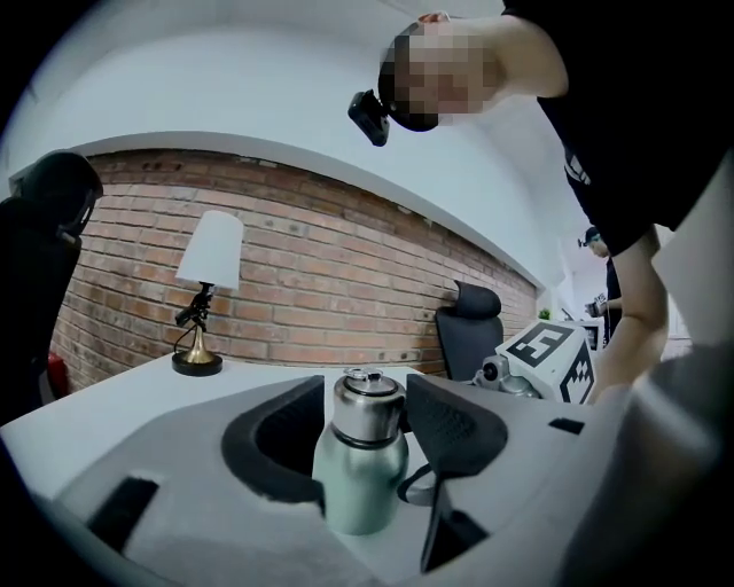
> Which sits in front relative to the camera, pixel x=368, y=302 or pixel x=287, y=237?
The closer one is pixel x=287, y=237.
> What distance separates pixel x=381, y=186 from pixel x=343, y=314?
My estimate is 52.0 centimetres.
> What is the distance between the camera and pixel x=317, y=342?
56.5 centimetres, roughly.
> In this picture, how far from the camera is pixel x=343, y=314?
61.4 centimetres, roughly.
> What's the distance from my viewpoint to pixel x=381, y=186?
Looks like 61.3 centimetres.
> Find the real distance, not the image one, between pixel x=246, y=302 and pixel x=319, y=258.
That's roughly 28.6 centimetres.
